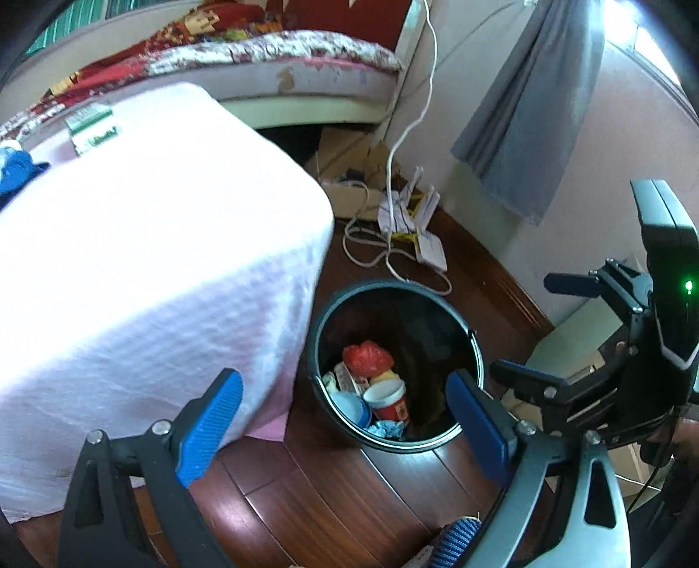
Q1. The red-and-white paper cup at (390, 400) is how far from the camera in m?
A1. 0.422 m.

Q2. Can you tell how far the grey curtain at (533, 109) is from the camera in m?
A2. 0.361 m.

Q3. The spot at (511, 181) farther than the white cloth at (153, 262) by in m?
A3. 0.388 m.

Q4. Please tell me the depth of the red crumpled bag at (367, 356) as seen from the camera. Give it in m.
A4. 0.470 m.

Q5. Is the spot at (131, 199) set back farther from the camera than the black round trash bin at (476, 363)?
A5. No.

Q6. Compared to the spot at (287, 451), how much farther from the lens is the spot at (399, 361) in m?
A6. 0.079 m.

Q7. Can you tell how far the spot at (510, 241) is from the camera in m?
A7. 0.721 m.

